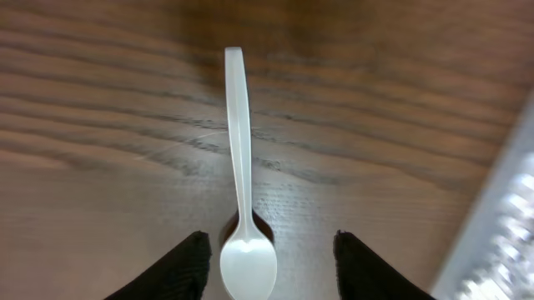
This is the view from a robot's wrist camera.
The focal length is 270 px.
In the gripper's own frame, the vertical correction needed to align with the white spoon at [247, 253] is 69mm down.
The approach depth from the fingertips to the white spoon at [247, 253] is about 61mm.
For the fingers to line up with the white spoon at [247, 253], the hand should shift 14mm to the left.
